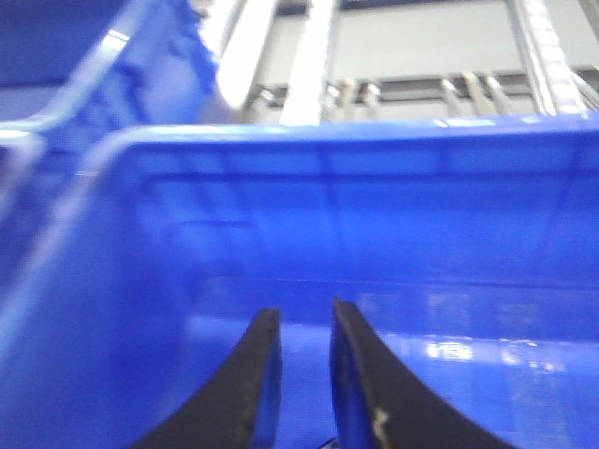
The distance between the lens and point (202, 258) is 0.366 m.
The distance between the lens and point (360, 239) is 0.316 m.
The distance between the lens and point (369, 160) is 0.259 m.
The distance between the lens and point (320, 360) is 0.330 m.
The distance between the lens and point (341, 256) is 0.336 m.
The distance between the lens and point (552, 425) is 0.278 m.
